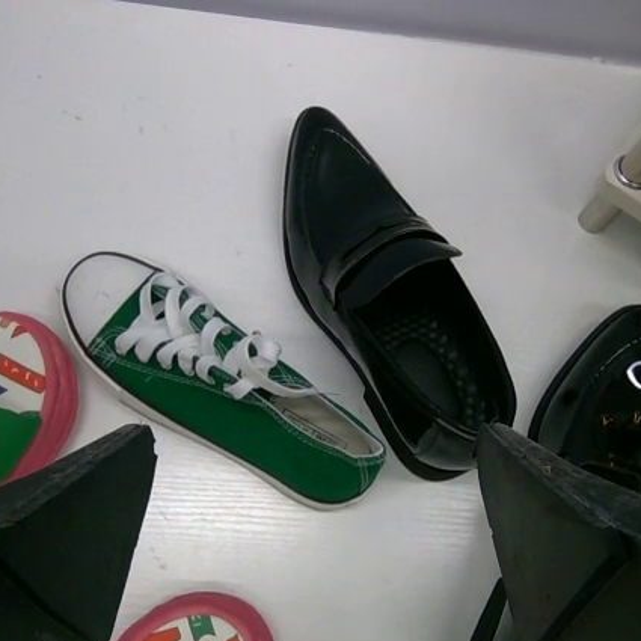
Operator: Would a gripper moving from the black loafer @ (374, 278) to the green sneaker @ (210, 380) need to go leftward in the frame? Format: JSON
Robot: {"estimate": "yes"}
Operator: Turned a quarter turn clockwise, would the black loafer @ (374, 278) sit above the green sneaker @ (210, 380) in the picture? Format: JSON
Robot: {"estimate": "no"}
